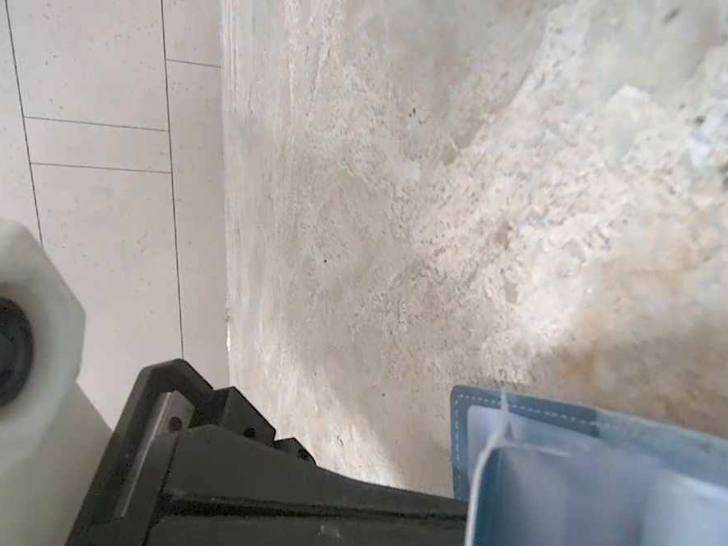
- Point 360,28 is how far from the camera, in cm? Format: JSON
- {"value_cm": 22}
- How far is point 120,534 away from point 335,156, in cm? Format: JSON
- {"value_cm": 17}
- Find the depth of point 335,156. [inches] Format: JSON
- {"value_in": 10}
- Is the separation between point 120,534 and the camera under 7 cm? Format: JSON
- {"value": false}
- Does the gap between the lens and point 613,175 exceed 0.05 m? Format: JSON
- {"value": true}
